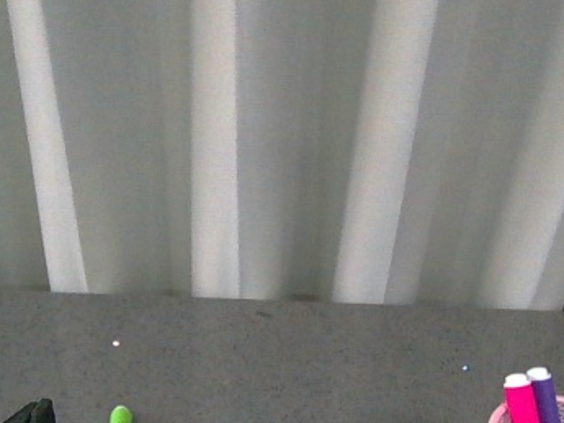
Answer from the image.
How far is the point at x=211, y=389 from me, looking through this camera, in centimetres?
52.2cm
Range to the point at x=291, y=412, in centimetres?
50.3cm
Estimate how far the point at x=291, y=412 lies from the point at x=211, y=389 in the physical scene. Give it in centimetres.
7.0cm
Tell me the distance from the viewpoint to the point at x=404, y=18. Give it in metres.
0.539m
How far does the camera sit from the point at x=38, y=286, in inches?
26.7in
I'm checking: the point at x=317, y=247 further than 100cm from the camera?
no
